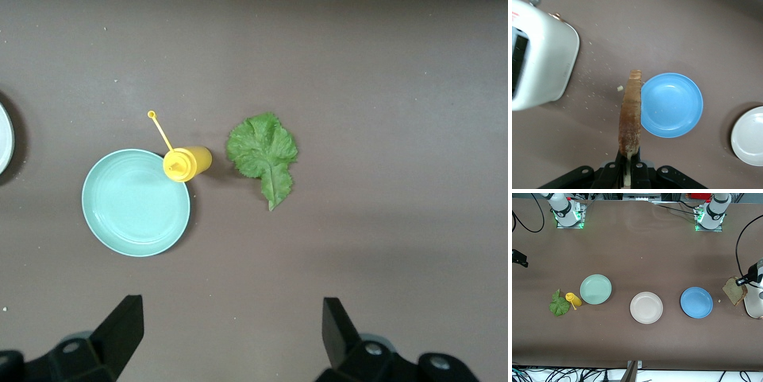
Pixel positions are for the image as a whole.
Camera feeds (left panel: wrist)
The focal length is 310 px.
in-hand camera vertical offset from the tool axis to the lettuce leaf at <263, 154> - up by 8.2 centimeters
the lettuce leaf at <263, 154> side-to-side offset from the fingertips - right by 2.8 centimeters
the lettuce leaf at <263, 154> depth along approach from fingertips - 39.3 centimeters
